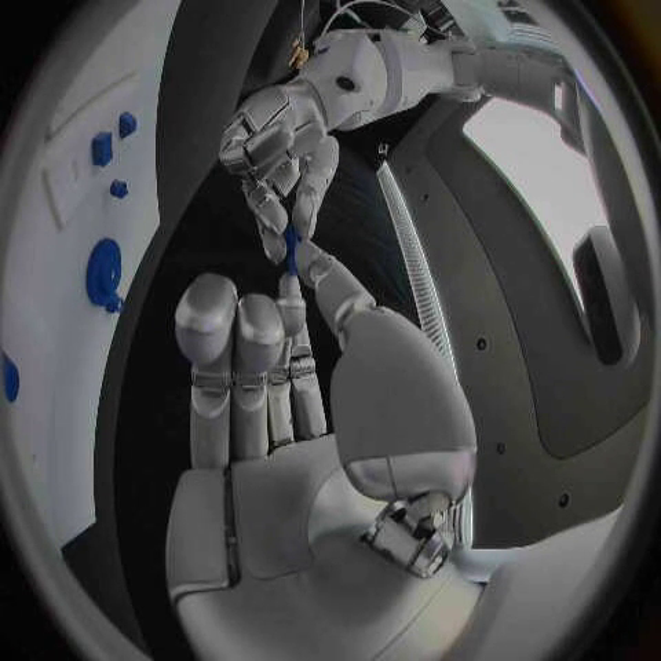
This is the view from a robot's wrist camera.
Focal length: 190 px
Estimate the distance between the camera and pixel (411, 225).
a: 1.8 metres b: 1.2 metres c: 2.7 metres d: 0.8 metres
Answer: a: 1.8 metres
Pixel (453, 251) — depth?
a: 1.4 metres b: 5.5 metres c: 3.5 metres d: 2.2 metres
Answer: a: 1.4 metres
How far into the scene is pixel (390, 171), counting from the camera?
a: 9.4 metres b: 4.5 metres c: 2.2 metres d: 19.5 metres
Answer: c: 2.2 metres
Not the pixel distance, the real one: how far is pixel (401, 289) from pixel (390, 171)?
a: 1.7 metres b: 3.5 metres c: 7.5 metres d: 0.8 metres
Answer: a: 1.7 metres
In the actual world, pixel (453, 251) is how far from pixel (419, 260)?
a: 0.4 metres b: 0.2 metres
Answer: a: 0.4 metres
Give me the depth of pixel (401, 289).
a: 1.6 metres b: 0.9 metres
Answer: a: 1.6 metres
So how far away from us is pixel (419, 260) in this picture?
a: 1.0 metres b: 1.6 metres c: 0.6 metres d: 0.3 metres
Answer: b: 1.6 metres
